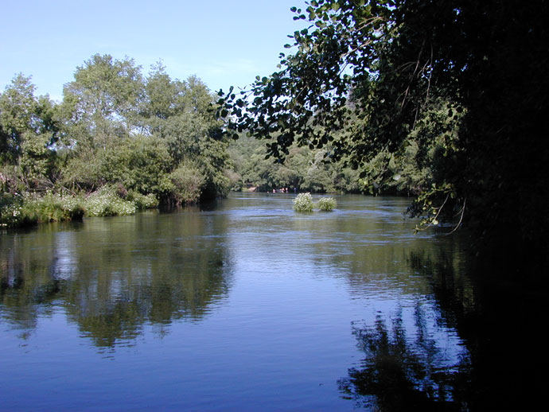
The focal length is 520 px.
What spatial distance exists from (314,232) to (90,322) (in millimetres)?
18426

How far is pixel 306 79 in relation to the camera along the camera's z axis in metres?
7.12

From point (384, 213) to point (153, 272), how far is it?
27.7m

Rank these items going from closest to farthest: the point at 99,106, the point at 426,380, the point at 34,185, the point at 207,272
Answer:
the point at 426,380 < the point at 207,272 < the point at 34,185 < the point at 99,106

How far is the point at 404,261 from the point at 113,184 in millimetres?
35995

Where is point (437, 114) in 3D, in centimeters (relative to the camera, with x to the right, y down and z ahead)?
(320, -179, 1029)

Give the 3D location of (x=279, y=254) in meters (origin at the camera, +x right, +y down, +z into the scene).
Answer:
(0.19, 1.84, 19.62)

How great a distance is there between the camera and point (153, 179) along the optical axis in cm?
5178

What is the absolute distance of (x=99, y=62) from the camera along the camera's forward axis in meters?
73.7

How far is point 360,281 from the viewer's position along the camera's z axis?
1412cm

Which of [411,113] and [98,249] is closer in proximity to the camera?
[411,113]

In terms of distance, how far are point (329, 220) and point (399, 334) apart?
2625 centimetres

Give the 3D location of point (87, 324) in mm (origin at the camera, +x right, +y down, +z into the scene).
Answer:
(-3563, 2272, 9984)

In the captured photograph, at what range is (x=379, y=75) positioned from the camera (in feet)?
28.2

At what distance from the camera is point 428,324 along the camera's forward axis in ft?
32.0

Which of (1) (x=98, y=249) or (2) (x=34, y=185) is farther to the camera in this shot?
(2) (x=34, y=185)

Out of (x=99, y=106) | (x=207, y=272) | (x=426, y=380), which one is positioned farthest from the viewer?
(x=99, y=106)

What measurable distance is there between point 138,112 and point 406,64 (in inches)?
2365

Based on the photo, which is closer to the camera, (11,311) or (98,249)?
(11,311)

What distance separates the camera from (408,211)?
32.0ft

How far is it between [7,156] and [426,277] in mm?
36826

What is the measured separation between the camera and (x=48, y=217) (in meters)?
33.4

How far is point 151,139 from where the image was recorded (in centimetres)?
5322
